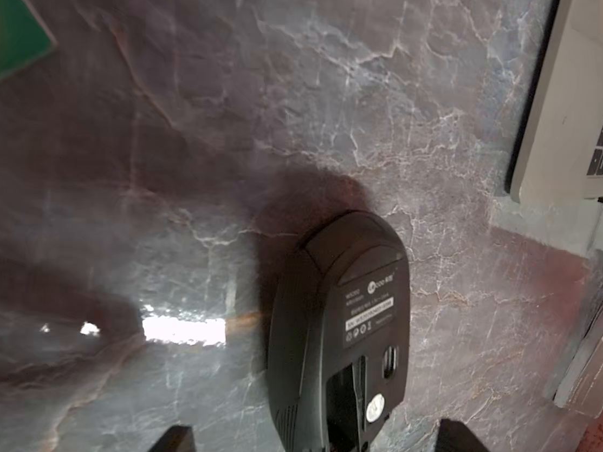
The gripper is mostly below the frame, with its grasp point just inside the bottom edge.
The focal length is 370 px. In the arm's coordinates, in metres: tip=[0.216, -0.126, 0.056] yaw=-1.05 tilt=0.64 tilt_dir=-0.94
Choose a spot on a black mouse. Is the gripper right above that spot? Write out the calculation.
Black mouse: pixel (341, 345)
Where the gripper would land: (239, 343)
Error right in the picture ≈ 0.022 m
Error up in the picture ≈ 0.008 m
Picture right, in the arm's axes = (cos(yaw), sin(yaw)) = (cos(-1.05), sin(-1.05)) = (0.498, -0.867)
Picture up, in the arm's axes = (-sin(yaw), cos(yaw)) = (0.867, 0.498)
Move = error right × picture right + error up × picture up = 0.022 × (0.498, -0.867) + 0.008 × (0.867, 0.498) = (0.018, -0.015) m
Target = tip + move = (0.216, -0.126) + (0.018, -0.015) = (0.234, -0.141) m
Distance to move = √(0.018² + (-0.015)²) = 0.023 m
Lined up (within 0.02 m)? 0.023 ≥ 0.02, so no
